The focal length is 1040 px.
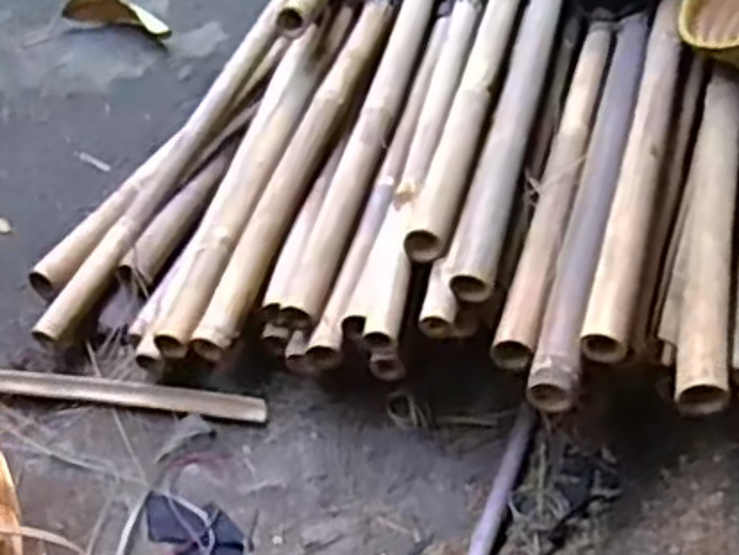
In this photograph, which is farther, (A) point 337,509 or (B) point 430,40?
(B) point 430,40

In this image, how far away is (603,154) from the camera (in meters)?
1.07

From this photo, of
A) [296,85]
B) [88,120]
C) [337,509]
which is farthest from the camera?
[88,120]

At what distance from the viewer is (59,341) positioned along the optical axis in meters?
1.07

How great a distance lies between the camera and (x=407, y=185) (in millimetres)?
1057

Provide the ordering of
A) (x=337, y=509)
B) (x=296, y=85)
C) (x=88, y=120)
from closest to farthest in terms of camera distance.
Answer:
1. (x=337, y=509)
2. (x=296, y=85)
3. (x=88, y=120)

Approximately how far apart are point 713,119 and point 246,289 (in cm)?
51.0

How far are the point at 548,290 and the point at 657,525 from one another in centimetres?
22.8

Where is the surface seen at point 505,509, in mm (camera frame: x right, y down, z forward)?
(123, 214, 983)

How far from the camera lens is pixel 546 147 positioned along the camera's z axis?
1120mm

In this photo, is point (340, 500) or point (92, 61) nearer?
point (340, 500)

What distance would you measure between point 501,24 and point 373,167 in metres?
0.25

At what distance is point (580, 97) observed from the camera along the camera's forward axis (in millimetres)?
1192

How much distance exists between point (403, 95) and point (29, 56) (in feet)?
2.00

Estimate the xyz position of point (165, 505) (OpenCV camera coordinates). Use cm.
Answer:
(-19.4, 21.5, 96.9)

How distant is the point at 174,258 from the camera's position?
1104 millimetres

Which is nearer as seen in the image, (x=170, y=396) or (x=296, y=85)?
(x=170, y=396)

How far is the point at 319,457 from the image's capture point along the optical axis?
3.355 ft

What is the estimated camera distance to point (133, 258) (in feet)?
3.61

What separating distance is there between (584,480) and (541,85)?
16.32 inches

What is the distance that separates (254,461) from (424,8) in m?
0.60

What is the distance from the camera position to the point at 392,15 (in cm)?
128.8

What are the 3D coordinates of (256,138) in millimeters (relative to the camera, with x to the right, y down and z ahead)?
(-131, -160, 1189)
